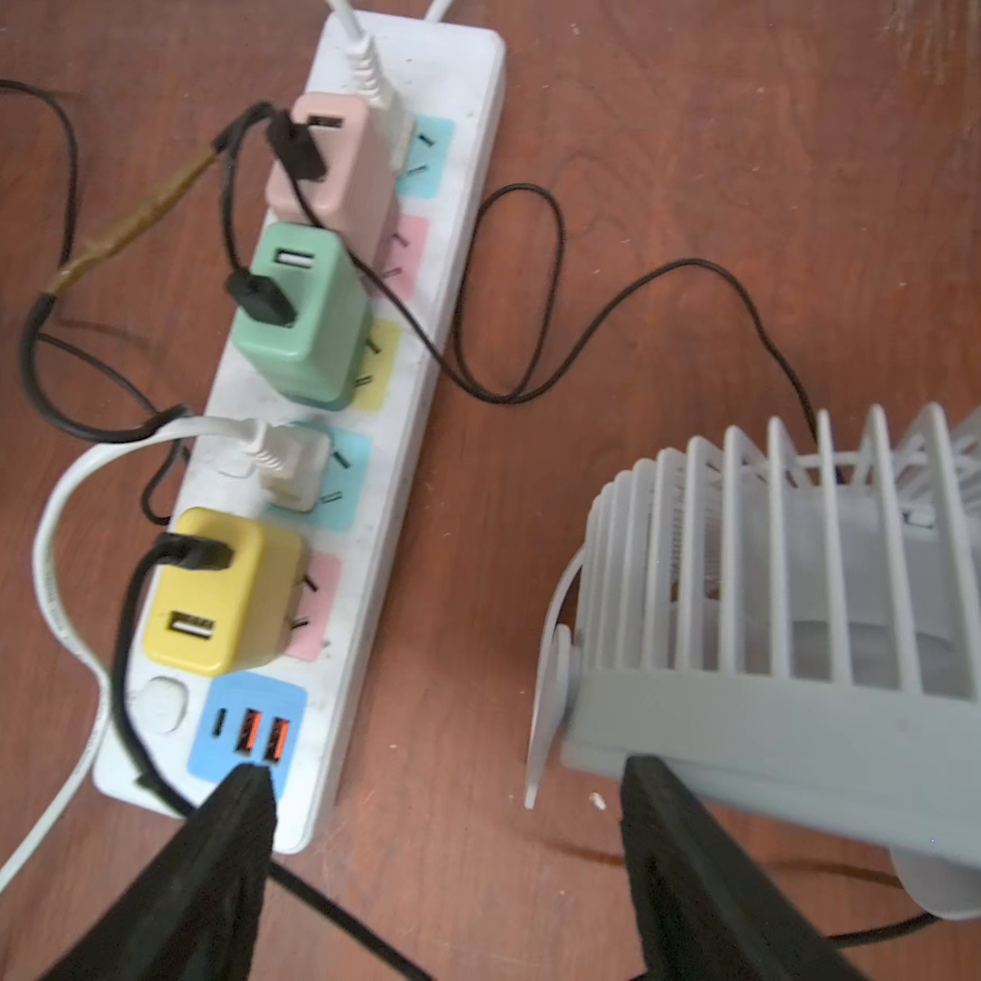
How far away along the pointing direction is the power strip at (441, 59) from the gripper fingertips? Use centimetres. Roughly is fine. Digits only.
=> 21
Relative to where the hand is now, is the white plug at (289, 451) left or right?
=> left
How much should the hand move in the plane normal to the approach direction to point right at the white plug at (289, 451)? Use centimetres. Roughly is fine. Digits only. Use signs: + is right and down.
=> [-5, -2]
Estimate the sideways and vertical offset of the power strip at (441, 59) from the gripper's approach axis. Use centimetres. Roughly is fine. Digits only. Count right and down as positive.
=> [-1, -13]
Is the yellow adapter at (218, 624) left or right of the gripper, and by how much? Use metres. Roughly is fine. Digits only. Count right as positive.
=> -0.06
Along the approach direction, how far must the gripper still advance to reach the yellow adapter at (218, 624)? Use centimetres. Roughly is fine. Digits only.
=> 5
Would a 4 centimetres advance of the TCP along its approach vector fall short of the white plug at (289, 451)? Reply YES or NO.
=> YES
